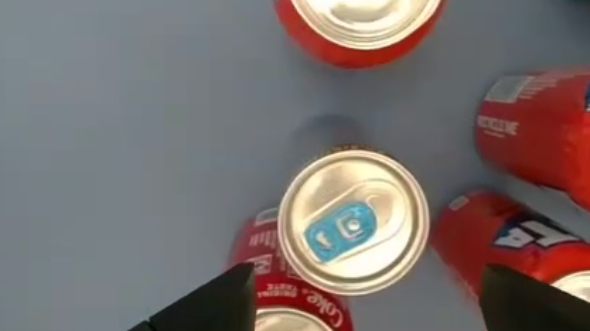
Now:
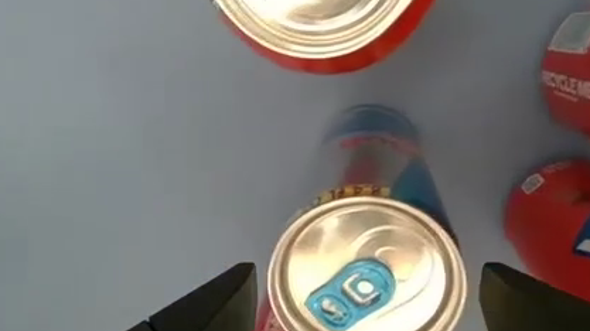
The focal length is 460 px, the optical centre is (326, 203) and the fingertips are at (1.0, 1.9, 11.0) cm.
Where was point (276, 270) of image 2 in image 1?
[287, 203]
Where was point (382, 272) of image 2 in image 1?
[368, 214]
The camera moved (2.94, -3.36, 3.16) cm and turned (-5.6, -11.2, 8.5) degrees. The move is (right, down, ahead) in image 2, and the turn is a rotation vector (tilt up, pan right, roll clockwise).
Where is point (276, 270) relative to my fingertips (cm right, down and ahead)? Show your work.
Match in image 1: (287, 203)
Lens distortion: small
Corrected for the turn = (287, 203) rotated by (5.6, 11.2, -8.5) degrees = (374, 157)
Disparity in y = 157 − 270 = -113 px
Pixels from centre = 157 − 203 = -46 px
Depth = (focal length × move down − pixels from centre × move ahead) / disparity = (460 × (-3.36) − (-46) × 3.16) / (-113) = (-1545.6 − (-145.36)) / (-113) = -1400.24 / (-113) = 12.4 cm
Right of the camera = (x − centre x) × depth / focal length = (276 − 326) × 12.4 / 460 = -1.3 cm
Down from the camera = (y − centre y) × depth / focal length = (270 − 203) × 12.4 / 460 = 1.8 cm
From the fingertips = (right, down, depth) − fingertips = (-1.3, 1.8, 12.4) − (1.0, 1.9, 11.0) = (-2.3, -0.1, 1.4) cm
Between the fingers? maybe
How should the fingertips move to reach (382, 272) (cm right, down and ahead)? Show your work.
Match in image 1: (368, 214)
Lens distortion: small
Corrected for the turn = (368, 214) rotated by (5.6, 11.2, -8.5) degrees = (459, 155)
Disparity in y = 155 − 272 = -117 px
Pixels from centre = 155 − 203 = -48 px
Depth = (focal length × move down − pixels from centre × move ahead) / disparity = (460 × (-3.36) − (-48) × 3.16) / (-117) = (-1545.6 − (-151.68)) / (-117) = -1393.92 / (-117) = 11.9 cm
Right of the camera = (x − centre x) × depth / focal length = (382 − 326) × 11.9 / 460 = 1.4 cm
Down from the camera = (y − centre y) × depth / focal length = (272 − 203) × 11.9 / 460 = 1.8 cm
From the fingertips = (right, down, depth) − fingertips = (1.4, 1.8, 11.9) − (1.0, 1.9, 11.0) = (0.4, -0.1, 0.9) cm
Between the fingers? maybe
